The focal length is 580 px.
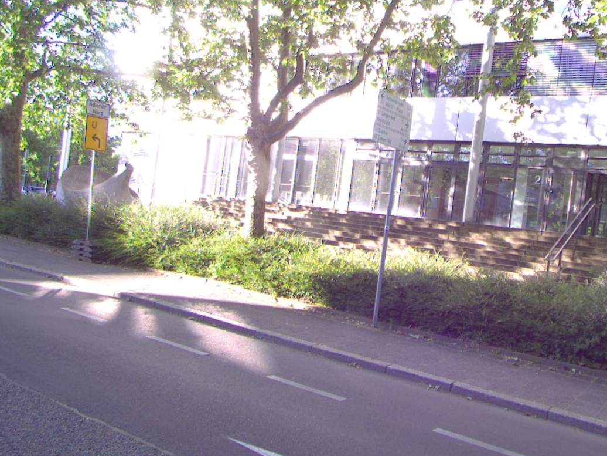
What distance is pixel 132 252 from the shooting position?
1309cm

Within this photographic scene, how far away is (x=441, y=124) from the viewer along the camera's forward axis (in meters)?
22.9

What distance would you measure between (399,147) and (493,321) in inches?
118

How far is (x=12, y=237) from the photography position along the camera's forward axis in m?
16.9

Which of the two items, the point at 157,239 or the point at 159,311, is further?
the point at 157,239

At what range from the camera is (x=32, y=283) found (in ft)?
35.1

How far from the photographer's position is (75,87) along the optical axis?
20.5m

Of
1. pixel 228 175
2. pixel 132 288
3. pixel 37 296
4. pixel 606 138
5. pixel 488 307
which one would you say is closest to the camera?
pixel 488 307

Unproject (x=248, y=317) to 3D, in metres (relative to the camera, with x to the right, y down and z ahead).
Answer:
(-0.83, 1.34, 9.17)

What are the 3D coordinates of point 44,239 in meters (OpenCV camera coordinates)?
(-6.51, 0.30, 15.68)

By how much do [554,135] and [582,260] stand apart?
7.27 m

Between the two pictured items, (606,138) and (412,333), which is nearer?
(412,333)

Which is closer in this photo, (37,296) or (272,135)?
(37,296)

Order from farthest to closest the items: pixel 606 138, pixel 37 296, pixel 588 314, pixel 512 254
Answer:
pixel 606 138
pixel 512 254
pixel 37 296
pixel 588 314

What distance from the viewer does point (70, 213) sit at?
1523 cm

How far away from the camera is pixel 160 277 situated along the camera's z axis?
12.4m

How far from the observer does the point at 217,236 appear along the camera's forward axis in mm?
13189

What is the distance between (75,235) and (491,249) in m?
10.7

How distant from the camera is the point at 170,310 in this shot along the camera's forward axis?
9438 mm

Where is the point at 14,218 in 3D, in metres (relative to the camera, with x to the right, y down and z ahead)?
(-7.64, -0.24, 16.63)

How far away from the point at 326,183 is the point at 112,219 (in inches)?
919

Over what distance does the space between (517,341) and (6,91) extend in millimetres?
17585

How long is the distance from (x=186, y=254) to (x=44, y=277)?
102 inches
